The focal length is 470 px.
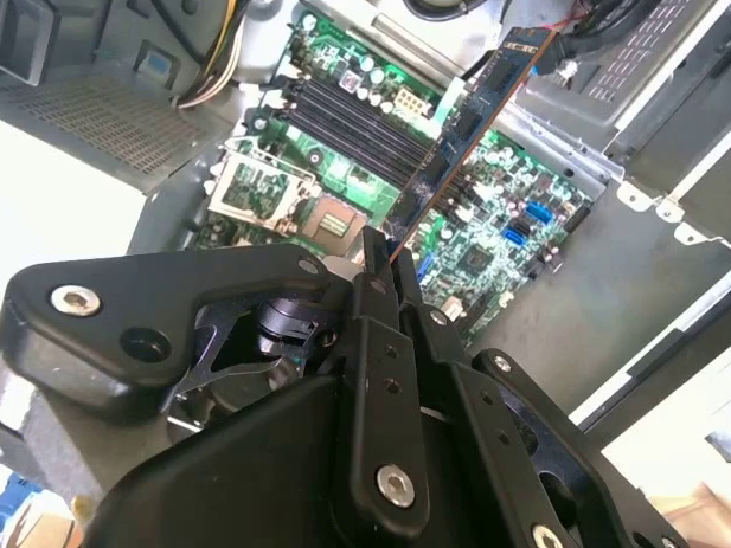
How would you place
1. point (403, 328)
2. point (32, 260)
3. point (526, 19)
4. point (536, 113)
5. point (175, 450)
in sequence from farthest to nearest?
point (526, 19) → point (536, 113) → point (32, 260) → point (403, 328) → point (175, 450)

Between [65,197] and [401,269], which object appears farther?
[65,197]

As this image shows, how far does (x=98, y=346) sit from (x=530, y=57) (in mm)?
129

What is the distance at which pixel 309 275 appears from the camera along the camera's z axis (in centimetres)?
11.2

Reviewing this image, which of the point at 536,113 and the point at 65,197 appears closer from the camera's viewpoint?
the point at 65,197

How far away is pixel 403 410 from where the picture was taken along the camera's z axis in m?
0.08

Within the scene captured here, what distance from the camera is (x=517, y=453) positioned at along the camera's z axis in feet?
0.26

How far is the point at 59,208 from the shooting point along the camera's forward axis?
0.20m

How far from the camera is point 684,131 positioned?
0.31 metres

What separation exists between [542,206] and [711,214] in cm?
11.5

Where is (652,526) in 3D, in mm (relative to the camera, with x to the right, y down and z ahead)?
(53, 46, 86)

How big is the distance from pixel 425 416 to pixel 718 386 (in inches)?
20.58

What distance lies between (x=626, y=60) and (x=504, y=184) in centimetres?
13.3

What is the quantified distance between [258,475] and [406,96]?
282mm

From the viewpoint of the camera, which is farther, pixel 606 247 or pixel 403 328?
pixel 606 247

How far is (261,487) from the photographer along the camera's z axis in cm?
6.1

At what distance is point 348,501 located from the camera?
61 millimetres

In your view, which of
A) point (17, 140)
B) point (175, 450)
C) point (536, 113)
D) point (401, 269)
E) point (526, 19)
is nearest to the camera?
point (175, 450)

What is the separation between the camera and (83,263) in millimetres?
76

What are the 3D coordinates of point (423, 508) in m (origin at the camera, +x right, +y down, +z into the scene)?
(0.008, 0.032, 0.063)

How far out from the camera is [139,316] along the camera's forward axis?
0.238 feet

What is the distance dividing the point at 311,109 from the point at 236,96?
55 mm

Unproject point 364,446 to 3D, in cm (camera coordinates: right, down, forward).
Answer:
(0.0, 2.5, 6.8)
